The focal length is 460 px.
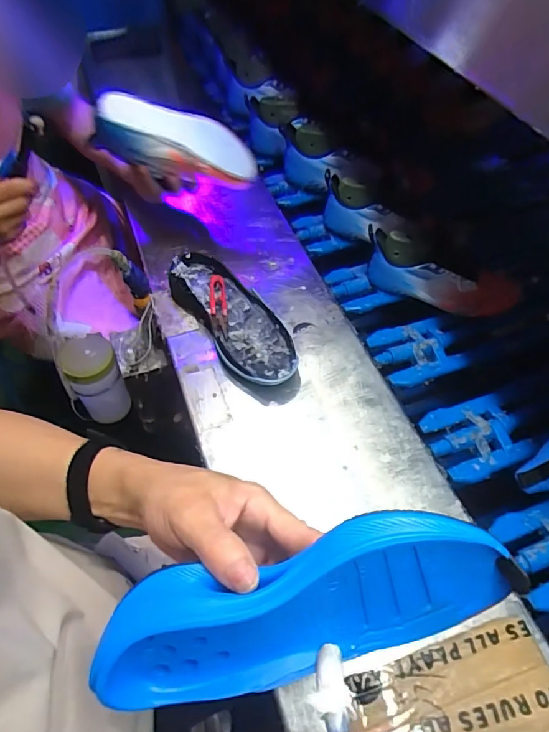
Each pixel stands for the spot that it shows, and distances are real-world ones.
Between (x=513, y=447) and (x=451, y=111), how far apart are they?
737 millimetres

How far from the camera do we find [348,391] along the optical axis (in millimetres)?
560

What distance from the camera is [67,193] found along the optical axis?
919mm

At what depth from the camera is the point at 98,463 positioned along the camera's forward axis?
358mm

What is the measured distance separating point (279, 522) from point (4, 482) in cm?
23.6

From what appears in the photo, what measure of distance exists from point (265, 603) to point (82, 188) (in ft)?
3.33

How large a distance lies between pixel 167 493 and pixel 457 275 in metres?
0.52

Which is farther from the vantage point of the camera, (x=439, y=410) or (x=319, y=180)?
(x=319, y=180)

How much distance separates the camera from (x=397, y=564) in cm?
26.0

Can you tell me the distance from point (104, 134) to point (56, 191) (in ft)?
1.04

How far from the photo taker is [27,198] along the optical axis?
587 mm

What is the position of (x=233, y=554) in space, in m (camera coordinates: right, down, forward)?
(-0.024, 0.110, 0.264)

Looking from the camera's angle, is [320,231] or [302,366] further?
[320,231]

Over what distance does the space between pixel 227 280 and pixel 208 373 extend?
14.7 centimetres

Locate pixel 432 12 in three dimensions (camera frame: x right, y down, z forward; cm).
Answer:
(21.5, -48.1, 62.0)

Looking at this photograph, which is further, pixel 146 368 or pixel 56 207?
pixel 56 207

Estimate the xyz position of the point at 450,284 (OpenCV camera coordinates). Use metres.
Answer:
(0.251, -0.116, 0.648)

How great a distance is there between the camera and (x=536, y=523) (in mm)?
500

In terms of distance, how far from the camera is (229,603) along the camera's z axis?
0.819ft

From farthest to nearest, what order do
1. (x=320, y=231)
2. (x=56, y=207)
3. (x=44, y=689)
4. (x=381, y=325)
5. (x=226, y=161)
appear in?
(x=56, y=207), (x=320, y=231), (x=381, y=325), (x=226, y=161), (x=44, y=689)

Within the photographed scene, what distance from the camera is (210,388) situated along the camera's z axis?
558 millimetres

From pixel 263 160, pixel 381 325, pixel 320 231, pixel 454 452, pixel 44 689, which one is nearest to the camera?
pixel 44 689

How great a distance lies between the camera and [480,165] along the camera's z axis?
35.56 inches
